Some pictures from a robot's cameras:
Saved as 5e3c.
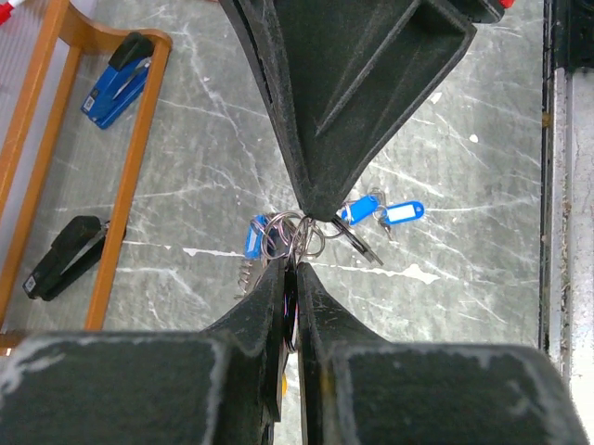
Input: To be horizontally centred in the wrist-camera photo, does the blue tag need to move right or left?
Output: left
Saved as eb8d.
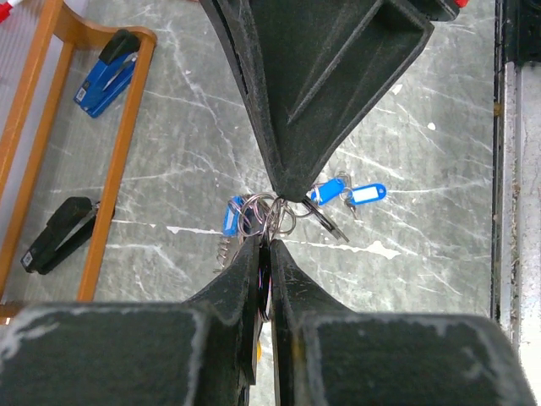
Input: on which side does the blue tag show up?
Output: right
